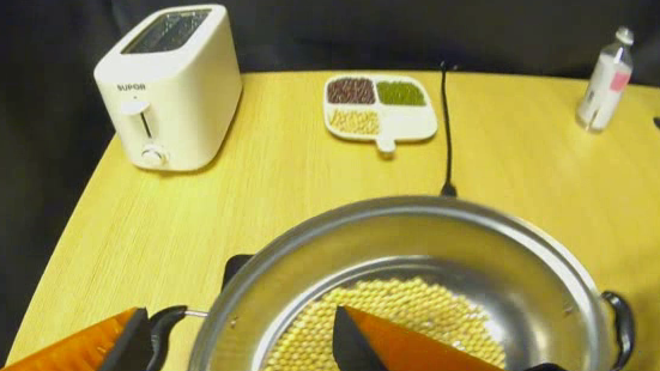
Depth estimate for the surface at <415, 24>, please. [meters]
About 0.550 m from the camera.
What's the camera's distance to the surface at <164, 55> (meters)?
That's 0.362 m.
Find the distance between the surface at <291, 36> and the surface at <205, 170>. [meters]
Around 0.290 m, point to point.
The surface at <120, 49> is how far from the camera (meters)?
Approximately 0.369 m.
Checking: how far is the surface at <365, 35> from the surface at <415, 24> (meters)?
Roughly 0.083 m.
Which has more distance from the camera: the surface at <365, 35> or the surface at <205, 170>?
The surface at <365, 35>, it's more distant.
